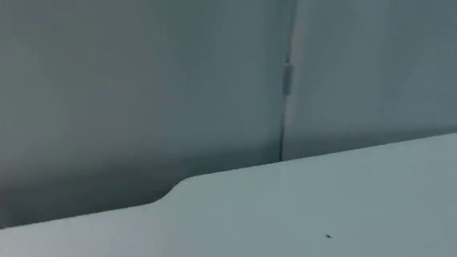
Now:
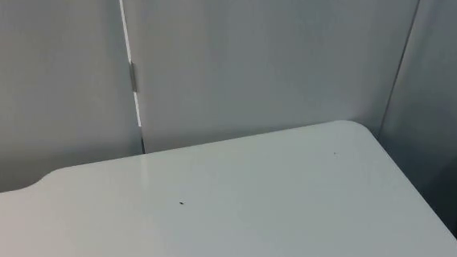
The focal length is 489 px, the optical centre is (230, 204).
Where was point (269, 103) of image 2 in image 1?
[448, 105]
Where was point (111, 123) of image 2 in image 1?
[251, 126]
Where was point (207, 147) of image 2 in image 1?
[361, 157]
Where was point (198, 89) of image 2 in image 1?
[362, 90]
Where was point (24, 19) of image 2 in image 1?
[167, 22]
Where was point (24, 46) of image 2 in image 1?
[164, 50]
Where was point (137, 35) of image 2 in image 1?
[301, 35]
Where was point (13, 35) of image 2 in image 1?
[152, 38]
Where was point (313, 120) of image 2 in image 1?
out of view
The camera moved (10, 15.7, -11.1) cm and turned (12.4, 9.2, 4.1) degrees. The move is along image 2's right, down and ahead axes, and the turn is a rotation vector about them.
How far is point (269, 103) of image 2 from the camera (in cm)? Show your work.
In image 1: (448, 105)
Lens distortion: small
With the camera's turn undone = (448, 105) rotated by (-12.4, -9.2, -4.1) degrees = (352, 203)
Parallax in y = 203 - 103 = 100 px
Pixels from centre = 203 - 204 = -1 px
Depth = (focal length * move down - pixels from centre * move ahead) / parallax = (489 * 15.7 - (-1) * (-11.1)) / 100 = (7677.3 - 11.1) / 100 = 7666.2 / 100 = 76.7 cm
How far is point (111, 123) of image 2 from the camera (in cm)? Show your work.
In image 1: (251, 126)
Lens distortion: small
With the camera's turn undone = (251, 126) rotated by (-12.4, -9.2, -4.1) degrees = (170, 234)
Parallax in y = 234 - 123 = 111 px
Pixels from centre = 234 - 204 = 30 px
Depth = (focal length * move down - pixels from centre * move ahead) / parallax = (489 * 15.7 - 30 * (-11.1)) / 111 = (7677.3 - (-333)) / 111 = 8010.3 / 111 = 72.2 cm
